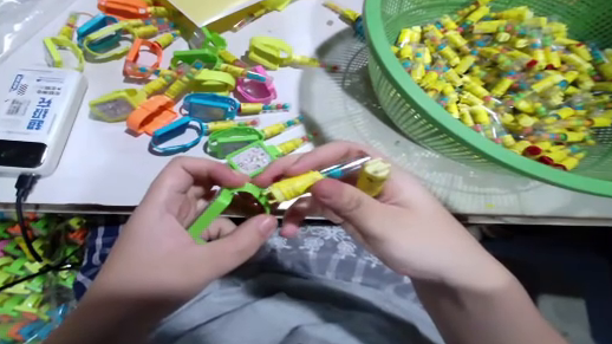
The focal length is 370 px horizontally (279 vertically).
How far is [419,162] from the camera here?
1.414 feet

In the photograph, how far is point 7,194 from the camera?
1.071 ft

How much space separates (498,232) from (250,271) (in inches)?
32.01

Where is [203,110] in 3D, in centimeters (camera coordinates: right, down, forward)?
(-10.7, -8.4, 36.5)

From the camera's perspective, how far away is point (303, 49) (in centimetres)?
44.0

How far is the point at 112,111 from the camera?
0.347m

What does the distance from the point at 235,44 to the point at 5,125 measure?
0.901ft

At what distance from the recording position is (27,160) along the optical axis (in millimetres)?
305

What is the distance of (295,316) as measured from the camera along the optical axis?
0.377 meters

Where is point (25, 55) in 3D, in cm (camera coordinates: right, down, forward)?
(-31.8, -17.4, 36.3)

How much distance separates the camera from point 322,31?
1.507ft

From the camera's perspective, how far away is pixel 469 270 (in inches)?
8.67

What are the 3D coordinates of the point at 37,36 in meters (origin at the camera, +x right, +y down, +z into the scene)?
(-0.310, -0.206, 0.369)

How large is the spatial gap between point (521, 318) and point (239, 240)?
0.178 metres

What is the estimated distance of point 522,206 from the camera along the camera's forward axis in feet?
1.474

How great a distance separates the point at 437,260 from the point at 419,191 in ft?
0.159
